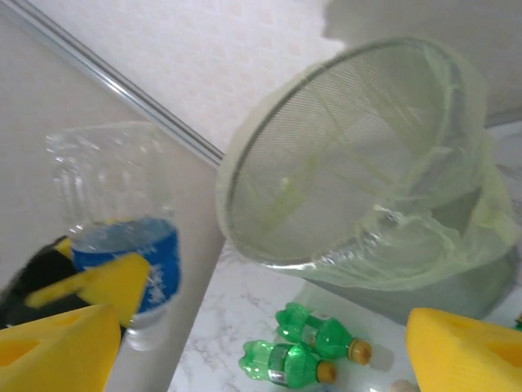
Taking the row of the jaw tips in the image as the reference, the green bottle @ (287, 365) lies below it.
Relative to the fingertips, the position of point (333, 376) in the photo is lower.
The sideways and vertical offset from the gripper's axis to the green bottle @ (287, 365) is 0.036 m to the right and 0.353 m down.
